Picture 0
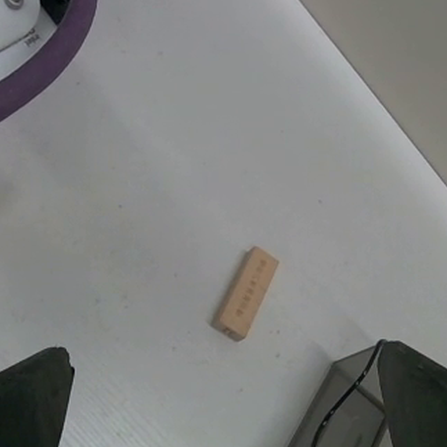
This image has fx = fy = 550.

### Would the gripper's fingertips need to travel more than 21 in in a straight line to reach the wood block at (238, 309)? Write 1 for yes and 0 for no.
0

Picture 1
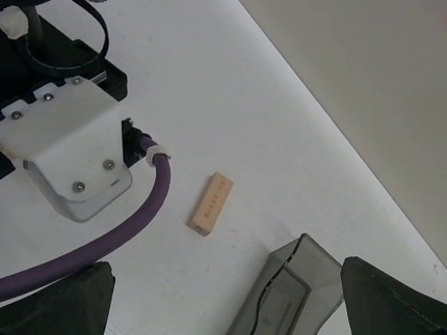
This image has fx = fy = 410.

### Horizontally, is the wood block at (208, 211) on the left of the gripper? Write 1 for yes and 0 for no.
1

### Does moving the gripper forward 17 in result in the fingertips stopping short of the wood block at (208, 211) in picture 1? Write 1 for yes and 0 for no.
0

